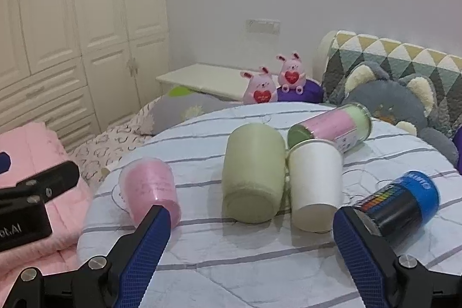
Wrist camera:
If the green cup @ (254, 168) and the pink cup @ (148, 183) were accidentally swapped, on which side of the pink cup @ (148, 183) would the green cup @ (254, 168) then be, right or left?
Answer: Left.
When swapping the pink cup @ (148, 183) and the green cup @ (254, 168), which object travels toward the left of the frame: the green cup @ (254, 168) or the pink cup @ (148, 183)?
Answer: The green cup.
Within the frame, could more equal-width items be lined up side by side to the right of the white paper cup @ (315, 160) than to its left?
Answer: No.
